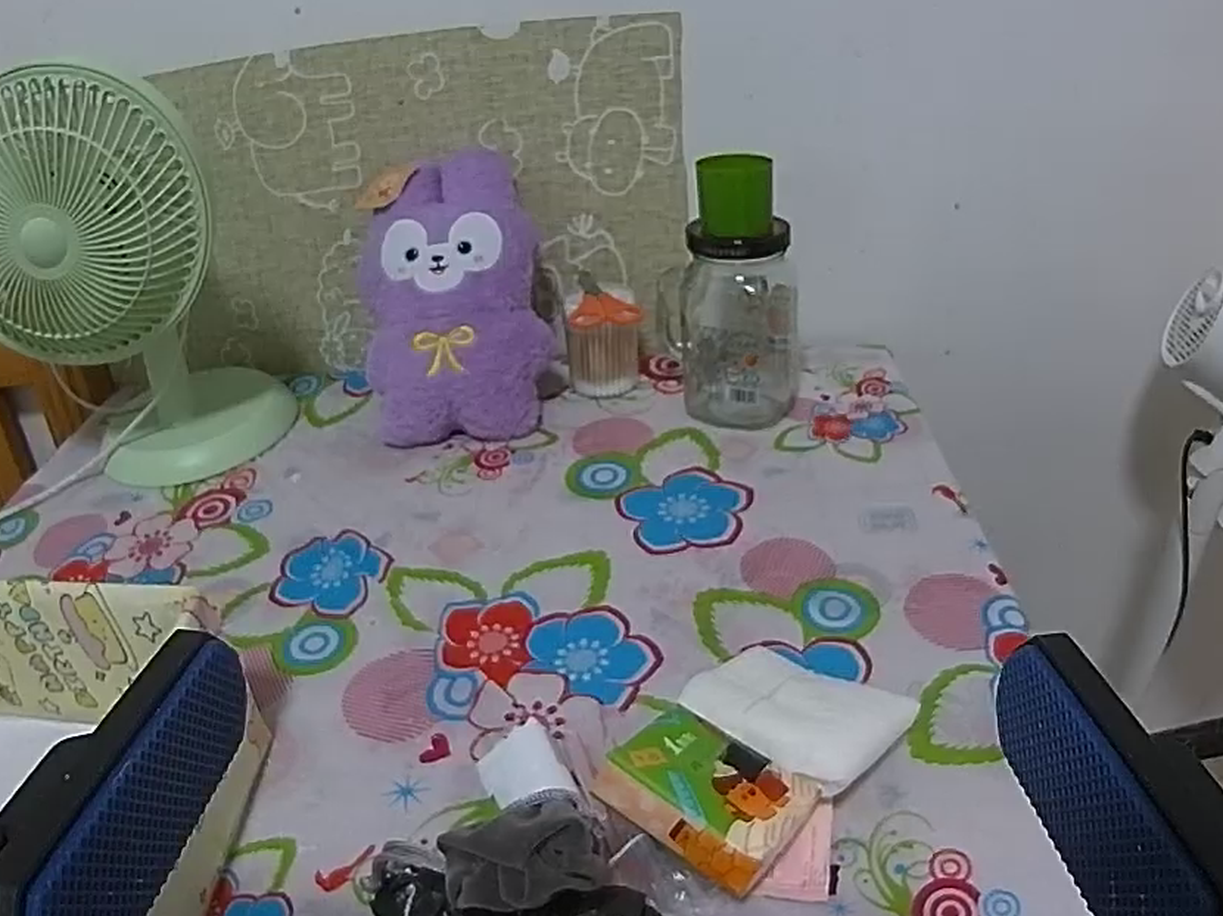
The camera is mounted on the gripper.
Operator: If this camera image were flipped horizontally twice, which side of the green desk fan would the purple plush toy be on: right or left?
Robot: right
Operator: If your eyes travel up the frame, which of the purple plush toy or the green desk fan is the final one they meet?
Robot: the green desk fan
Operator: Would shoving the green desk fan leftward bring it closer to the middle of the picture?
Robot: no
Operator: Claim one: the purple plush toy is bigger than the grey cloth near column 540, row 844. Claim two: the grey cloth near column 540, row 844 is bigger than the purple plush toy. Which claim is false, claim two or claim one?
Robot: claim two
